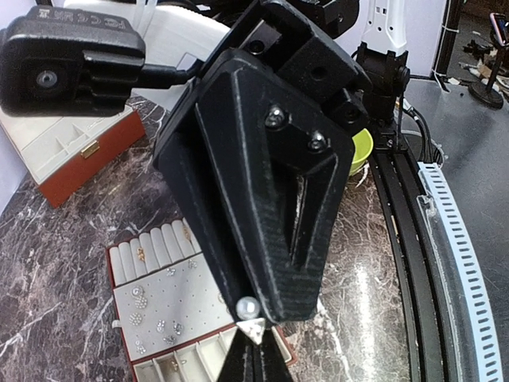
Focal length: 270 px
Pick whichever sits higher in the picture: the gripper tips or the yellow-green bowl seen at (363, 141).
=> The yellow-green bowl seen at (363, 141).
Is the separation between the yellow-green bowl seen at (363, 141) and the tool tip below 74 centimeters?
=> Yes.
